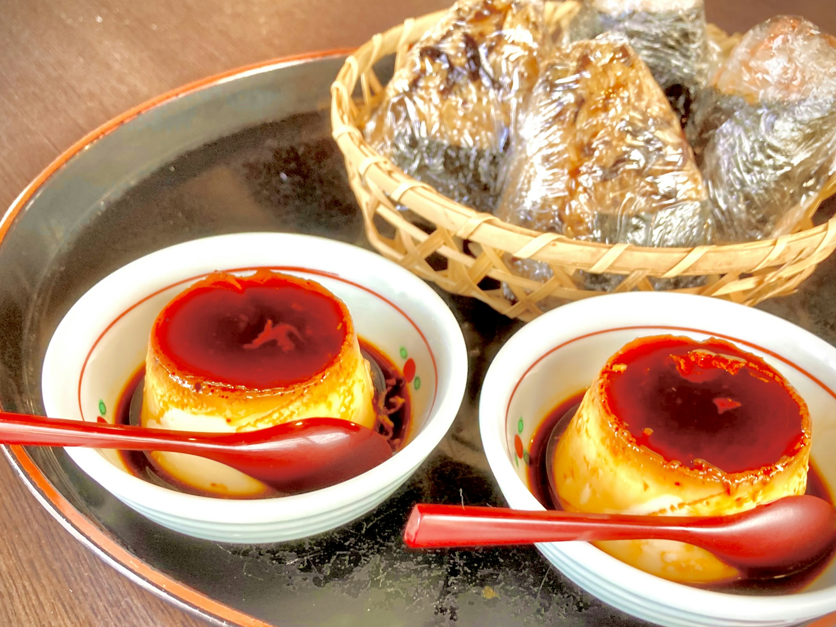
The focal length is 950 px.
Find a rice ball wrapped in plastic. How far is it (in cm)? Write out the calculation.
Position in the image: (602, 156)
Endpoints: (562, 47), (637, 243)
Size in the image = √((637 − 562)² + (243 − 47)²) = 210 px
Actual size ≈ 7.4 cm
Distance = focal length × actual size ÷ size in the image = 950 × 7.4 ÷ 210 = 33.5 cm
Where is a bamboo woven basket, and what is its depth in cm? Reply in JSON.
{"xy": [491, 238], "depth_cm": 29.9}
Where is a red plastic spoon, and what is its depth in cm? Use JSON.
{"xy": [242, 453], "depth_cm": 26.5}
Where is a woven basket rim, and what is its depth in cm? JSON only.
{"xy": [588, 249], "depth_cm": 29.2}
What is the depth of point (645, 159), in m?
0.329
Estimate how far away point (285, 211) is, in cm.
40.1
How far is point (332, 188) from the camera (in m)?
0.412
